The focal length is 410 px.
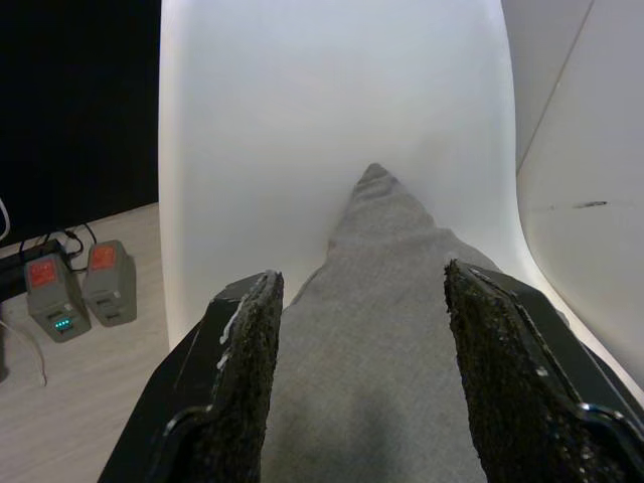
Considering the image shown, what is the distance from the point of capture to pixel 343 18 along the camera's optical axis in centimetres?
32.7

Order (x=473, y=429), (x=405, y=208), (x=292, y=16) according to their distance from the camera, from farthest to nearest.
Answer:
(x=405, y=208), (x=292, y=16), (x=473, y=429)

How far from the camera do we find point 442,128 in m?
0.391

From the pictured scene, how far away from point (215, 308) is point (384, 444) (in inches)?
8.62

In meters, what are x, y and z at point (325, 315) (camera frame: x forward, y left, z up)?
(0.318, -0.001, -0.057)

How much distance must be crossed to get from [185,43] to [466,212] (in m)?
0.317

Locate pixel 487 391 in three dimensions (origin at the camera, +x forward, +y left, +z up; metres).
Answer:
(0.080, -0.032, -0.029)

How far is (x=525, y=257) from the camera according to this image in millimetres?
476

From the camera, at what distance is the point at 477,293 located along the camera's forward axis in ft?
0.279

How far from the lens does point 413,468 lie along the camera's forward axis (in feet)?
0.825

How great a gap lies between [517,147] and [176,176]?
356 mm

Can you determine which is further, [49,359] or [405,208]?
[49,359]

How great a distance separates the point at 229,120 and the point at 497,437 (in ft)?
0.960

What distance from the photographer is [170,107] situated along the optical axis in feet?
0.935

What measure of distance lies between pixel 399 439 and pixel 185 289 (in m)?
0.217

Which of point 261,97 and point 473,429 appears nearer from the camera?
point 473,429

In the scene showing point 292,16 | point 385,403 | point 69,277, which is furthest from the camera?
point 69,277

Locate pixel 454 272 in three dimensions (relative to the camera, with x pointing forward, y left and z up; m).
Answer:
(0.102, -0.032, -0.007)

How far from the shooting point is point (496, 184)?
433mm

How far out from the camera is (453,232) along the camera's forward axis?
40.6 cm

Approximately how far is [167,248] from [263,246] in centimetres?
8.5

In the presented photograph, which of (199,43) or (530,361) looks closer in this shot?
(530,361)

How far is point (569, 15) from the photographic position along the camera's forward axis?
1.170 feet
